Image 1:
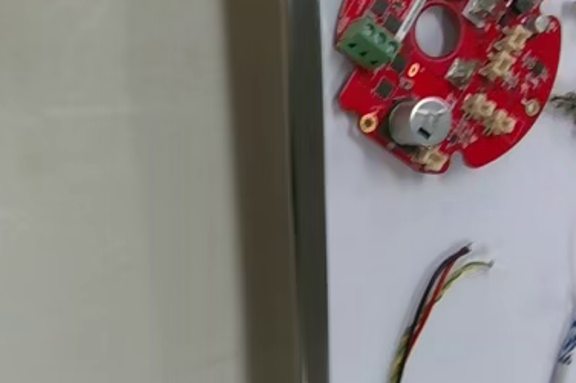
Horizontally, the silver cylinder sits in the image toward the right.
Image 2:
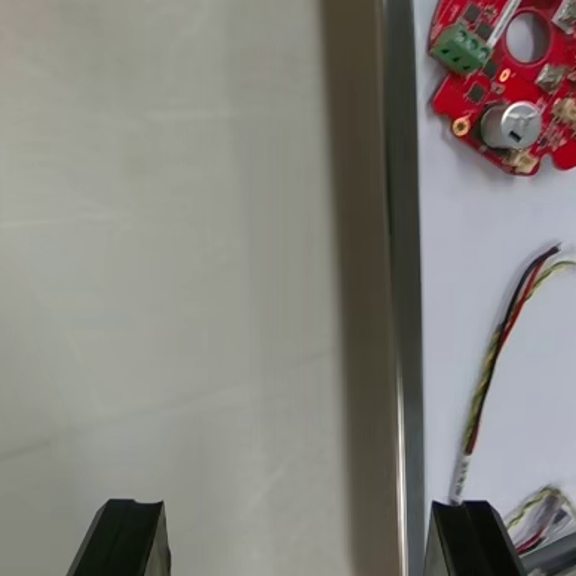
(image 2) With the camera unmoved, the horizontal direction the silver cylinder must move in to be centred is left.
